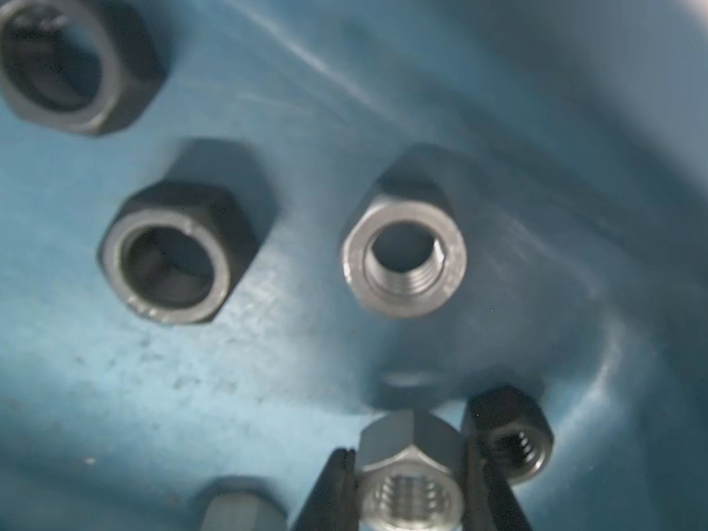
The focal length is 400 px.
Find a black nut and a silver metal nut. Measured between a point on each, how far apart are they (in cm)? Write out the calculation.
Black nut: at (77, 90), depth: about 7.4 cm
Silver metal nut: at (400, 289), depth: about 9.0 cm
Gap in the image plane: about 7.0 cm
Depth gap = 9.0 - 7.4 = 1.6 cm
Total distance = sqrt(gap in the image plane^2 + depth gap^2) = sqrt(7.0^2 + 1.6^2) = 7.2 cm
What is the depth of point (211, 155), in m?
0.083
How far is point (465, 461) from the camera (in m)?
0.087
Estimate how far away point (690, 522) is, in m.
0.085
